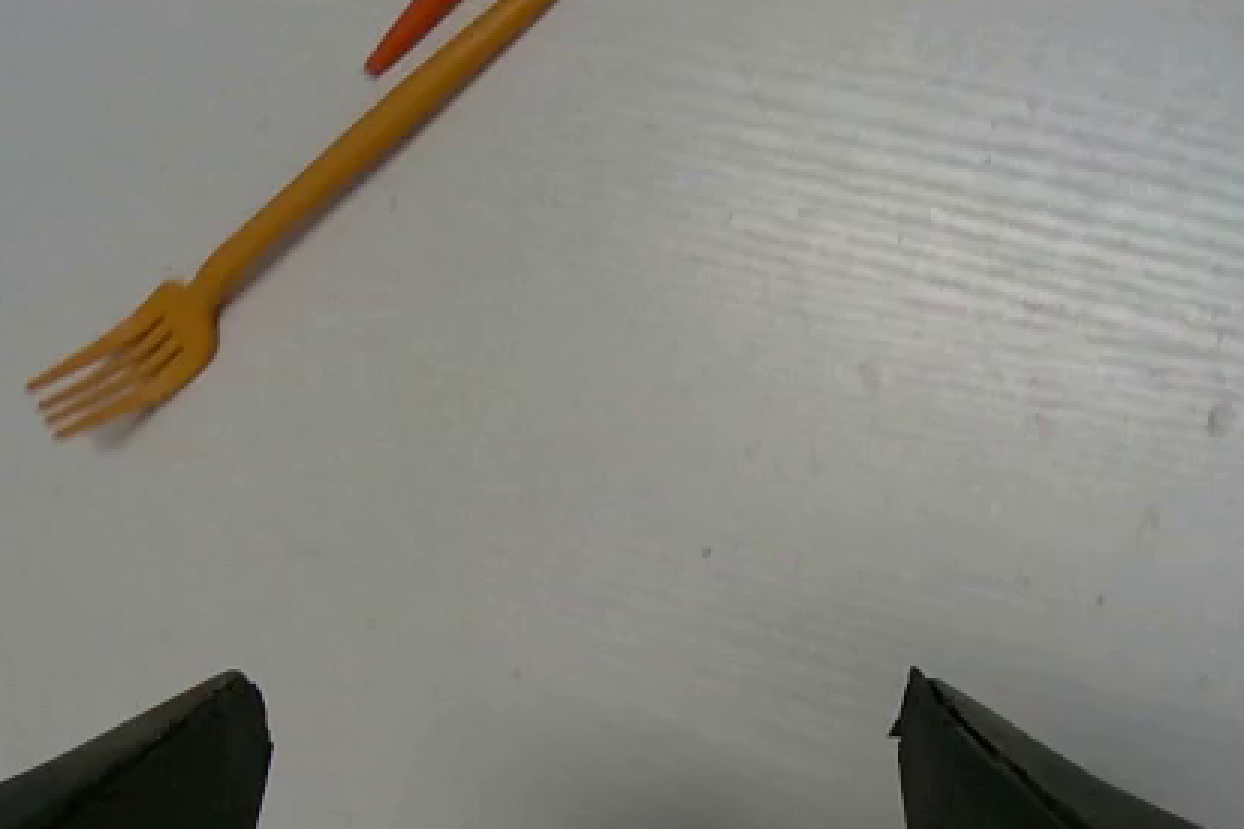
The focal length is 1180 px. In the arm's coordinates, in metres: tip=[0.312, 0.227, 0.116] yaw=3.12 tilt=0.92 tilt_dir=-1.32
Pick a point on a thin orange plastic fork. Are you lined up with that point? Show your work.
Thin orange plastic fork: at (314, 173)
Going straight down, the gripper lands at: (767, 647)
Error right in the image ≈ -0.102 m
Error up in the image ≈ 0.105 m
Image right, in the arm's axes = (cos(yaw), sin(yaw)) = (cos(3.12), sin(3.12)) = (-1.000, 0.022)
Image up, in the arm's axes = (-sin(yaw), cos(yaw)) = (-0.022, -1.000)
Move = error right × image right + error up × image up = -0.102 × (-1.000, 0.022) + 0.105 × (-0.022, -1.000) = (0.100, -0.107) m
Goal = tip + move = (0.312, 0.227) + (0.100, -0.107) = (0.412, 0.120) m
Distance to move = √(0.100² + (-0.107)²) = 0.146 m
Lined up (within 0.02 m)? 0.146 ≥ 0.02, so no
